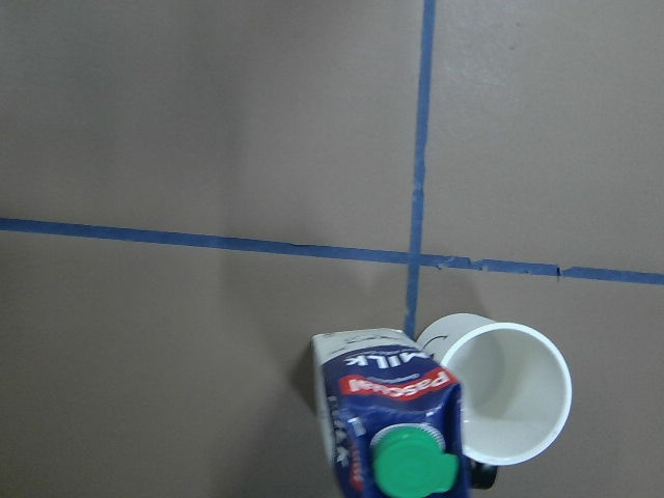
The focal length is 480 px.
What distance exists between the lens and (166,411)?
1.283 ft

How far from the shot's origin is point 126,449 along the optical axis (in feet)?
1.27

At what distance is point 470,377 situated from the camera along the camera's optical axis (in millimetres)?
407

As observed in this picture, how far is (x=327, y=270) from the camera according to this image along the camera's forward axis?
15.79 inches

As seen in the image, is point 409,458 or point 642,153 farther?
point 642,153

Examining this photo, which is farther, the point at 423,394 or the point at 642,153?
the point at 642,153

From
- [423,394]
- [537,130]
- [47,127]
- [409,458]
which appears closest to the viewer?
[409,458]

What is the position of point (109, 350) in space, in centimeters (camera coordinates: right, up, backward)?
(-17.9, -7.9, -38.8)

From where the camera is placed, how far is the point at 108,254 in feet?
1.27

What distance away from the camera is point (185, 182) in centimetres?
39.2

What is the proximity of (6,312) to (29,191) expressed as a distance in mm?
98

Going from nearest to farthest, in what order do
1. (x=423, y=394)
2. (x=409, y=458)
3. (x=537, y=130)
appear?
(x=409, y=458) < (x=423, y=394) < (x=537, y=130)

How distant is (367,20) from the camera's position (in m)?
0.40

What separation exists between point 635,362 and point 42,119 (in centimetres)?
53.8

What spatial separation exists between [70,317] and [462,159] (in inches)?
13.65

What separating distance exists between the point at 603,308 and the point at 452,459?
275 mm

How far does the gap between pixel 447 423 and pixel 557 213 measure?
0.26 meters

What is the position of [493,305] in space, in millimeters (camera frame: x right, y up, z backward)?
(137, -46, -412)

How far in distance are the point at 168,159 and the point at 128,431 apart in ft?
0.73

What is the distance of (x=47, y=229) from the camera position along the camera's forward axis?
384 mm

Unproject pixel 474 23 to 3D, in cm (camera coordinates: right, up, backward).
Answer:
(12.1, 19.5, -41.1)

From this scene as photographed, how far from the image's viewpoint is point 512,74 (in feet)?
1.35
